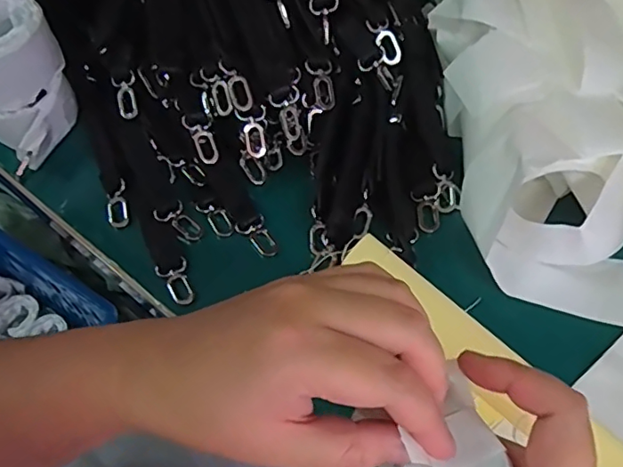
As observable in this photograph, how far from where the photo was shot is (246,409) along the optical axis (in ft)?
0.611

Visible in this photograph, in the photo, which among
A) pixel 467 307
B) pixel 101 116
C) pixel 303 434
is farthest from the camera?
pixel 101 116

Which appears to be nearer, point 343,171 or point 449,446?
point 449,446

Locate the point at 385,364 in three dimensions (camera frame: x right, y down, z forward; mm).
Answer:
(25, 45, 185)

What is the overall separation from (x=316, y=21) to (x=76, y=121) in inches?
9.77

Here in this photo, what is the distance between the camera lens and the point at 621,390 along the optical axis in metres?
0.394

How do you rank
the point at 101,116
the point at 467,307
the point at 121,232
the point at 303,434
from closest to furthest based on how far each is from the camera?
the point at 303,434
the point at 467,307
the point at 121,232
the point at 101,116

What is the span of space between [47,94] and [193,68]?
0.479ft

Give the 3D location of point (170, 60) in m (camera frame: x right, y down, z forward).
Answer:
(-0.119, -0.144, 0.466)

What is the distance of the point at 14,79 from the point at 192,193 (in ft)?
0.586

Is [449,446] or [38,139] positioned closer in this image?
[449,446]

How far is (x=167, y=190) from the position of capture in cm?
47.9

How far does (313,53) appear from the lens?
1.573 ft

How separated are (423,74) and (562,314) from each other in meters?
0.246

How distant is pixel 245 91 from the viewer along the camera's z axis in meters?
0.459

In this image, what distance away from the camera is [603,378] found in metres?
0.399

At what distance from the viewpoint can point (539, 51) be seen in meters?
0.480

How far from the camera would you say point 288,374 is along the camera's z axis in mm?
180

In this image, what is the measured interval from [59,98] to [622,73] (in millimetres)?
486

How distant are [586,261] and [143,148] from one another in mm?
381

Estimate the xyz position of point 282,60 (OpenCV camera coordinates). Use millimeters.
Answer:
(-25, -142, 467)

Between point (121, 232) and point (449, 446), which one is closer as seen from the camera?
point (449, 446)

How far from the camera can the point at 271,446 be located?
19.3cm
